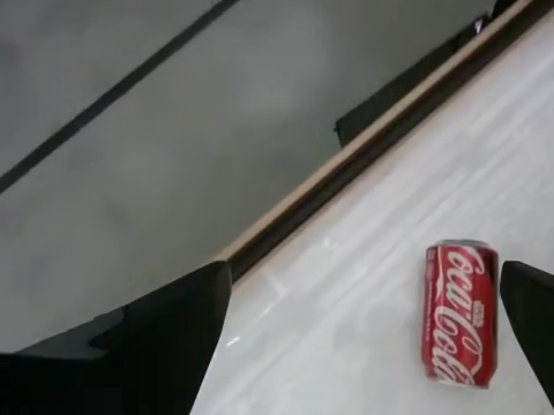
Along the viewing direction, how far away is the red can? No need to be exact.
32 centimeters
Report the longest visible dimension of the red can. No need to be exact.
12 centimeters
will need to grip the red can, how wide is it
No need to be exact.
6 centimeters
